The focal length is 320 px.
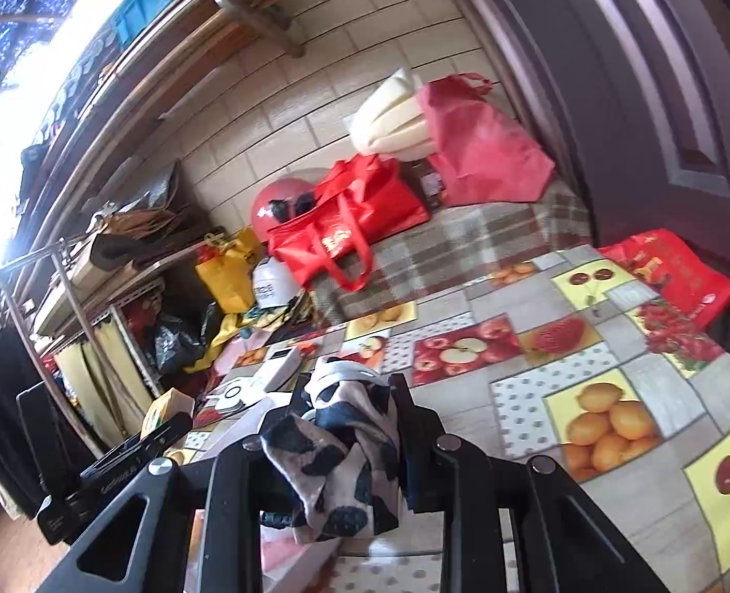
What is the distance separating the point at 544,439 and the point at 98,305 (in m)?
1.315

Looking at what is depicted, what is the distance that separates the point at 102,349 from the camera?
2.494ft

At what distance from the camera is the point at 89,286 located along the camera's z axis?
0.741m

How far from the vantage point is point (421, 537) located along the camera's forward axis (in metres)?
0.215

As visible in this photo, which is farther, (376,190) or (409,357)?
(376,190)

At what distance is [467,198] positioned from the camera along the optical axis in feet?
2.309

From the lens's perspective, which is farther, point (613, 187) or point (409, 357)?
point (613, 187)

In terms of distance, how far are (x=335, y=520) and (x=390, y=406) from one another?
4.1 centimetres

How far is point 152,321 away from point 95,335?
349 millimetres

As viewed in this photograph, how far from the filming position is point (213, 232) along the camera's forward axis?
1161mm

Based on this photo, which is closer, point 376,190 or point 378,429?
point 378,429

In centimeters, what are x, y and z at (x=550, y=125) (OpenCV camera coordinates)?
(47.4, -43.1, 62.4)

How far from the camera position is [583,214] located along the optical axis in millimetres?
602

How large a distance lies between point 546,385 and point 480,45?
3.517ft

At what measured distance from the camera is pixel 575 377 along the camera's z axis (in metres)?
0.295

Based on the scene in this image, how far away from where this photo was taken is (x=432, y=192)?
86.3 cm

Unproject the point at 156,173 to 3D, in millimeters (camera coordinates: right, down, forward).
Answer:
(-950, -573, 1154)

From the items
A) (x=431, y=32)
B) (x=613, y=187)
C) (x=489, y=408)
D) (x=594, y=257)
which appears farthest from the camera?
(x=431, y=32)

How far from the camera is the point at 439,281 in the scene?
0.770 meters

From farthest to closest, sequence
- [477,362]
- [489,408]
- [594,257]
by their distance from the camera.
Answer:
[594,257] > [477,362] > [489,408]

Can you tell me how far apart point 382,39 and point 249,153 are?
2.140ft

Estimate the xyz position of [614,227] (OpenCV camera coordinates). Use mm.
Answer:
(609, -168, 587)

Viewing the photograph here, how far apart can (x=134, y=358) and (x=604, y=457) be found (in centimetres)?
134.4
